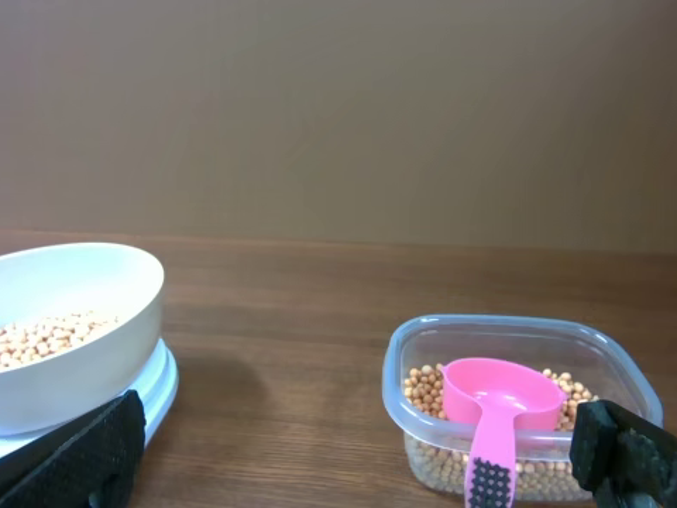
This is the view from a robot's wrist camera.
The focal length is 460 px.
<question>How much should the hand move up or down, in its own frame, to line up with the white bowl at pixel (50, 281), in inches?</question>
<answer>4.0 in down</answer>
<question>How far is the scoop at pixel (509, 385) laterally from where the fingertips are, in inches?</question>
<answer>3.8 in right</answer>
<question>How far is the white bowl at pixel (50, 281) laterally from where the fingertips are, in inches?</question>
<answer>10.2 in left</answer>
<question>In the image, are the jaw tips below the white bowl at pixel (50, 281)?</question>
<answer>yes</answer>
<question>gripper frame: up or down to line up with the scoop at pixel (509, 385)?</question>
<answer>down</answer>
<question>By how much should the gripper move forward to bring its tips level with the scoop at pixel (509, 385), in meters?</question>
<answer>0.176 m</answer>
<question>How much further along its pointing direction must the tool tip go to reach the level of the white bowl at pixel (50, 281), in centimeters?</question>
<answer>25.2 cm</answer>
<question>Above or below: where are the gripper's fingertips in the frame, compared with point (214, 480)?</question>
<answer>above</answer>
